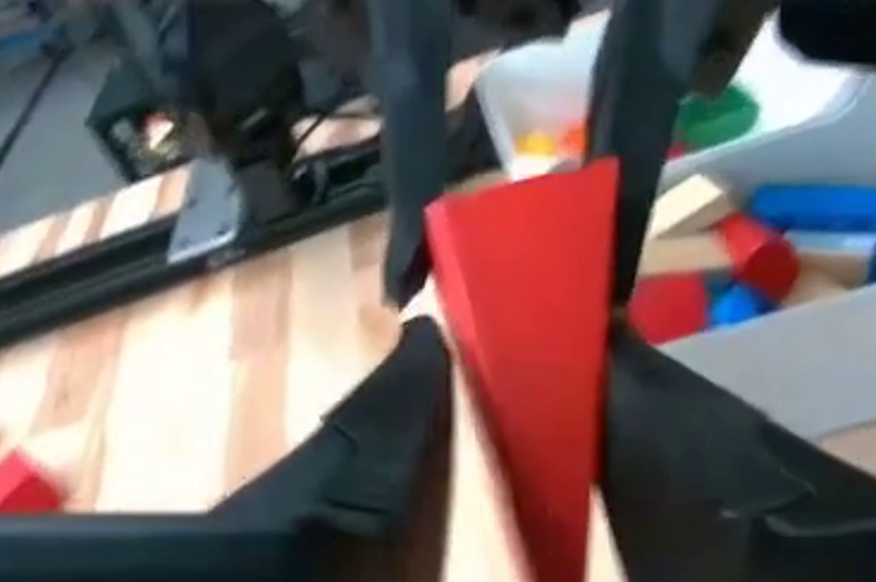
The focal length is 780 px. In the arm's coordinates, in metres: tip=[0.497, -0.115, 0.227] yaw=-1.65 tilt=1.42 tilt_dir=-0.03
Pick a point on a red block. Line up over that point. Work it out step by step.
Red block: at (519, 234)
Where the gripper would land: (515, 363)
Gap right in the picture ≈ 0.006 m
Gap up in the picture ≈ -0.003 m
Picture right, in the arm's axes = (cos(yaw), sin(yaw)) = (cos(-1.65), sin(-1.65)) = (-0.079, -0.997)
Picture up, in the arm's axes = (-sin(yaw), cos(yaw)) = (0.997, -0.079)
Move = gap right · picture right + gap up · picture up = 0.006 · (-0.079, -0.997) + (-0.003) · (0.997, -0.079) = (-0.003, -0.006) m
New position = tip + move = (0.497, -0.115) + (-0.003, -0.006) = (0.494, -0.121) m
Distance to move = √((-0.003)² + (-0.006)²) = 0.007 m
Lined up to begin with (within 0.02 m)? 0.007 < 0.02, so yes
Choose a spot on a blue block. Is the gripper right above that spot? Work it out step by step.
Blue block: at (796, 208)
Where the gripper would land: (515, 363)
Gap right in the picture ≈ 0.116 m
Gap up in the picture ≈ 0.233 m
Picture right, in the arm's axes = (cos(yaw), sin(yaw)) = (cos(-1.65), sin(-1.65)) = (-0.079, -0.997)
Picture up, in the arm's axes = (-sin(yaw), cos(yaw)) = (0.997, -0.079)
Move = gap right · picture right + gap up · picture up = 0.116 · (-0.079, -0.997) + 0.233 · (0.997, -0.079) = (0.223, -0.134) m
New position = tip + move = (0.497, -0.115) + (0.223, -0.134) = (0.720, -0.249) m
Distance to move = √(0.223² + (-0.134)²) = 0.260 m
Lined up (within 0.02 m)? 0.260 ≥ 0.02, so no
